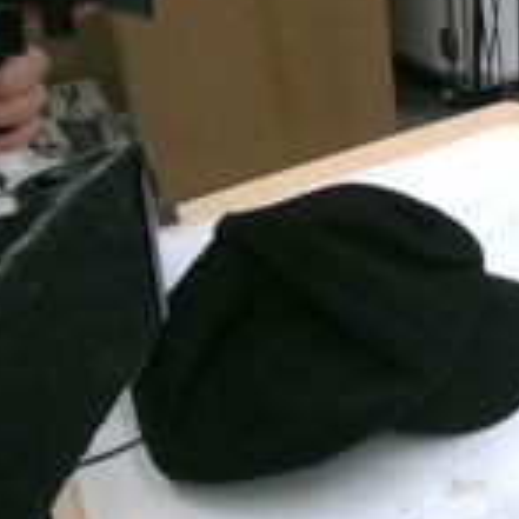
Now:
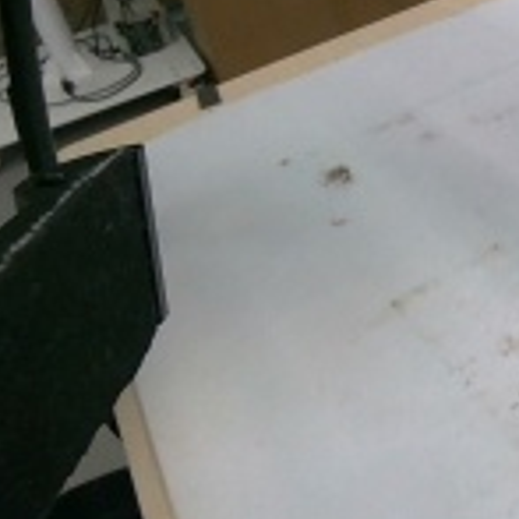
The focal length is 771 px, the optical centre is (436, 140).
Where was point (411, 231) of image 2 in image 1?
hidden
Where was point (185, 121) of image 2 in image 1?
hidden
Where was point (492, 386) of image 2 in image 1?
out of view
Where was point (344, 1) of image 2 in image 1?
[292, 118]
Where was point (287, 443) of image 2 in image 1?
out of view
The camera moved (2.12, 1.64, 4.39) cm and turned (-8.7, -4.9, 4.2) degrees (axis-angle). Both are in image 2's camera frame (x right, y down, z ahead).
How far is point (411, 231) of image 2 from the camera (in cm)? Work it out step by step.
Match in image 1: hidden, so can't triangulate
Depth: about 48.4 cm
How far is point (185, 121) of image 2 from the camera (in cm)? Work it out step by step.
Match in image 1: hidden, so can't triangulate
Depth: about 66.3 cm
